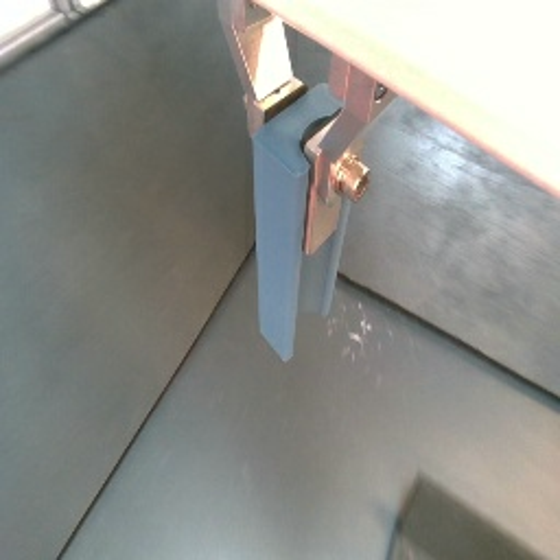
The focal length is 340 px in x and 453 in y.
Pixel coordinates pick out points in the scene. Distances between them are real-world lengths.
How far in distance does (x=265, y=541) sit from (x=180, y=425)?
0.326ft

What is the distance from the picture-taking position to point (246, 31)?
0.382 ft

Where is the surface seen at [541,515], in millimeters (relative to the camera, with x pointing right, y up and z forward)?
(209, -136, 265)

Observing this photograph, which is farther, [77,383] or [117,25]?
[117,25]

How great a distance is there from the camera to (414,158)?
0.327 m

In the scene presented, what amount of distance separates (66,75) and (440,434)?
37.4 cm

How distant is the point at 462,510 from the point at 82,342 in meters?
0.289

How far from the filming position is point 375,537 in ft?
0.843

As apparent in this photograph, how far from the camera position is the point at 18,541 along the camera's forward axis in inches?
9.01

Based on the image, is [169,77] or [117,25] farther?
[169,77]

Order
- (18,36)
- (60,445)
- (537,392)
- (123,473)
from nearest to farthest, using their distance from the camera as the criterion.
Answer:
(60,445) → (123,473) → (537,392) → (18,36)

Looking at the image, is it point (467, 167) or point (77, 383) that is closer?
point (77, 383)

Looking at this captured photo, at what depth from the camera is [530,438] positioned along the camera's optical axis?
0.291 meters

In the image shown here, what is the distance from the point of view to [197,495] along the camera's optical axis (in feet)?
0.882

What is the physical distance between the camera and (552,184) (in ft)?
0.199

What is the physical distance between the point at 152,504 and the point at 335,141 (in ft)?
0.826

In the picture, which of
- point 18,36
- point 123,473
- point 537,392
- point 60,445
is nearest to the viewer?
point 60,445

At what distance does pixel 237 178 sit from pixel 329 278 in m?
0.209

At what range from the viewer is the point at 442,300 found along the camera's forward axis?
32.4cm

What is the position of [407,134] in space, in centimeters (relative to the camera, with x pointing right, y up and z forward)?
(13.0, 10.7, 32.9)

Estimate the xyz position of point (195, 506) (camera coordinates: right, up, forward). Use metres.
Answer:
(-0.060, -0.131, 0.265)

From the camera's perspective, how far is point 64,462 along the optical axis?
248 millimetres

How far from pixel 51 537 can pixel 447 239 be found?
0.370 metres
